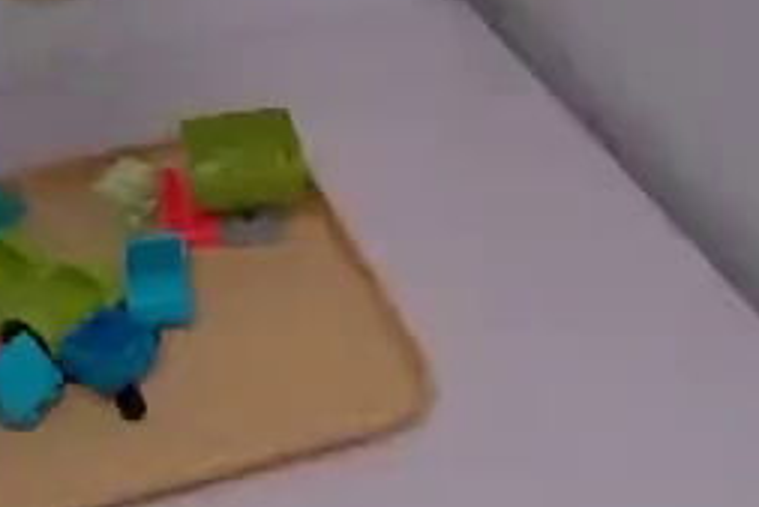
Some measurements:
Prompt: How far is the green block at (x=247, y=154) from me, looking through this camera? In millimeters, please. Return JSON.
Response: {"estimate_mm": 648}

Prompt: Could you tell me whether the green block at (x=247, y=154) would fit into a gap 38 mm wide? Return JSON.
Response: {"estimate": false}

